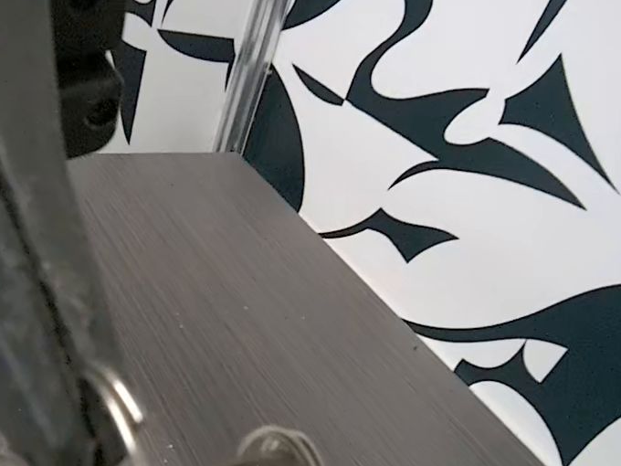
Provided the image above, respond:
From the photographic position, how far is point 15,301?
6.3 centimetres

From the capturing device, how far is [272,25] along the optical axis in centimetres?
79.9

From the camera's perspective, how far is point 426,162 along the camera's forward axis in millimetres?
653

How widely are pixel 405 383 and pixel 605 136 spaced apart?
0.231m

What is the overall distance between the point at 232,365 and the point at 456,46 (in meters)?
0.351

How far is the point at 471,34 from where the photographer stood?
0.617m

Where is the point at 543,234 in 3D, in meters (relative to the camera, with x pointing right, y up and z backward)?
(0.185, -0.006, -0.569)

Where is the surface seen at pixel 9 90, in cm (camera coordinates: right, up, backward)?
(-3.8, 1.7, -7.2)

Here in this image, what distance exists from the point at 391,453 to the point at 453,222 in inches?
9.49

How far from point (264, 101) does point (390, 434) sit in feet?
1.574

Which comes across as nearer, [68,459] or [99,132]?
[68,459]

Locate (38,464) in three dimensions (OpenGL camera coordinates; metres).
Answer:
(-0.031, -0.025, -0.064)

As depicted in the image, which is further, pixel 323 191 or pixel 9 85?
pixel 323 191

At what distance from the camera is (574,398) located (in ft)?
1.793

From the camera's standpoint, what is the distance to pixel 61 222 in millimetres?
71

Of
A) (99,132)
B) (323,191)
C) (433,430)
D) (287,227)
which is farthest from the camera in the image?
(323,191)

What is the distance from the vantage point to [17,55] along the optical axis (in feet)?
0.245

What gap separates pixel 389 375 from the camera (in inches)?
21.28

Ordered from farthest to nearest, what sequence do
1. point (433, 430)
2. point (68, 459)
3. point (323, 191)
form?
point (323, 191) > point (433, 430) > point (68, 459)

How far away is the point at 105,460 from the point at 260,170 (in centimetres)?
77.7

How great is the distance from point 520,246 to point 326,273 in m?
0.175

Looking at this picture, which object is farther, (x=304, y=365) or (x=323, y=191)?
(x=323, y=191)

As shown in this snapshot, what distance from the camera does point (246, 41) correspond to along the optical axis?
81.0cm
